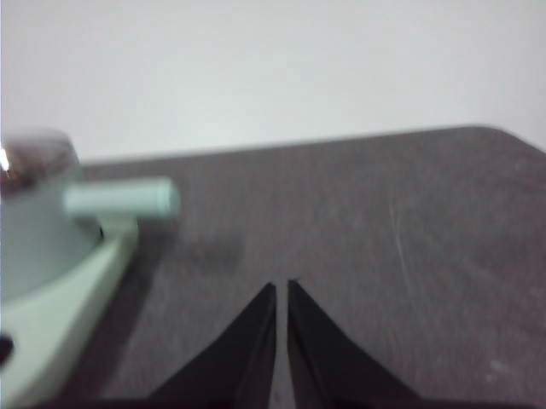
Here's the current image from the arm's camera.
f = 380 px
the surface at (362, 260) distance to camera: 39.4 cm
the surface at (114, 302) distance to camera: 36.0 cm
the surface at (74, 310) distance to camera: 27.4 cm
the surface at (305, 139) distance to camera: 74.1 cm
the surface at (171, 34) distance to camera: 64.5 cm
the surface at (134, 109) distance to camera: 70.0 cm
